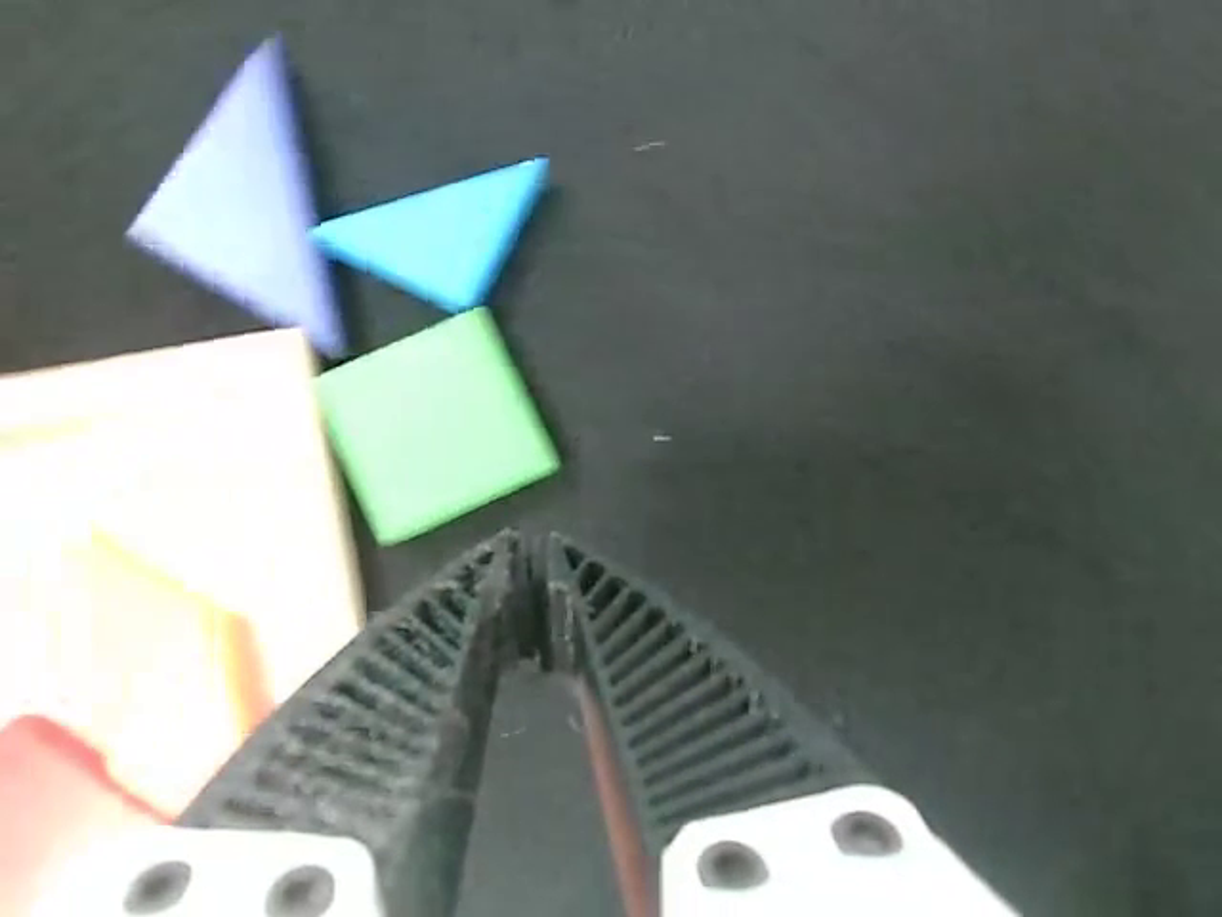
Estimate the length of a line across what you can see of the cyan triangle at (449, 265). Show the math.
Physical span ~ 2.6 cm
Opposite edges: (427, 189), (463, 310)
Apparent span = sqrt((463 - 427)**2 + (310 - 189)**2) = 126 px
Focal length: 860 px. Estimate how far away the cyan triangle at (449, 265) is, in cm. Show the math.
Distance = focal length * physical span / apparent span = 860 * 2.6 / 126 = 17.7 cm
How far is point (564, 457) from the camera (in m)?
0.175
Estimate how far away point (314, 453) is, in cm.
16.9
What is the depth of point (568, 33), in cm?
18.7
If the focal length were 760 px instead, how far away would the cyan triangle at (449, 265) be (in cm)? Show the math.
Distance = focal length * physical span / apparent span = 760 * 2.6 / 126 = 15.7 cm
